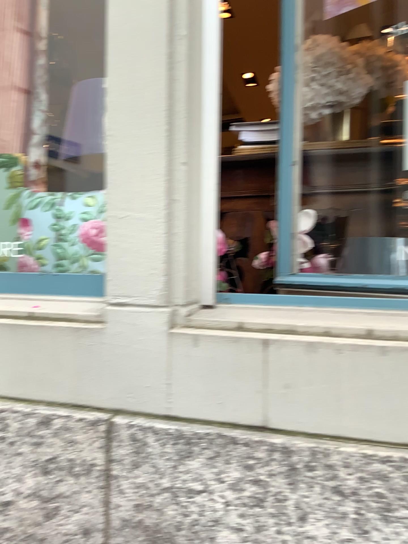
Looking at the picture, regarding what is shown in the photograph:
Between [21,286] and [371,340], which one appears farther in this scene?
[21,286]

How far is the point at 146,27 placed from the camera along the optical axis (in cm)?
74

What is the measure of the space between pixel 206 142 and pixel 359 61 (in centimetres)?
86

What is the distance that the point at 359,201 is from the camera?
142 cm

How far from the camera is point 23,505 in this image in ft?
2.55

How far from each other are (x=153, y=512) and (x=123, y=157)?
571 millimetres

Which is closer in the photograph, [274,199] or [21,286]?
[21,286]

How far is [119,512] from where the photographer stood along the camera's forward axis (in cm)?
73

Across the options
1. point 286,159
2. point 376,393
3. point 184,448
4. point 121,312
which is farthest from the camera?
point 286,159

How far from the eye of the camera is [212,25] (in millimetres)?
806

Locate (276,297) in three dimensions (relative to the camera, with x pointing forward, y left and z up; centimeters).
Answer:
(85, -14, -6)

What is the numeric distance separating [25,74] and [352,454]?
1.34 meters

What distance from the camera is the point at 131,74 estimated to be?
2.43 ft

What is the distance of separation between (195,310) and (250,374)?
0.16 metres

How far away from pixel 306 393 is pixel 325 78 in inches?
41.1

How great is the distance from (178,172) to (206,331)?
11.0 inches

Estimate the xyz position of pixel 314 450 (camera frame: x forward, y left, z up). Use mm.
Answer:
(647, -159, -264)

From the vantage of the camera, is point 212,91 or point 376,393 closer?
point 376,393

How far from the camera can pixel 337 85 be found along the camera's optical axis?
1.36 metres

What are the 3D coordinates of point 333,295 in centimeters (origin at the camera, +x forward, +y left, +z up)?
(112, -32, -7)

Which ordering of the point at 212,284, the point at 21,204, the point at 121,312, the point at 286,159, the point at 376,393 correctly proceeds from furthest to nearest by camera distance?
the point at 286,159 > the point at 21,204 > the point at 212,284 > the point at 121,312 > the point at 376,393

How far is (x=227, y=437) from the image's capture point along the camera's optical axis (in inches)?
27.1

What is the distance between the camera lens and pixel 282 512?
0.66m
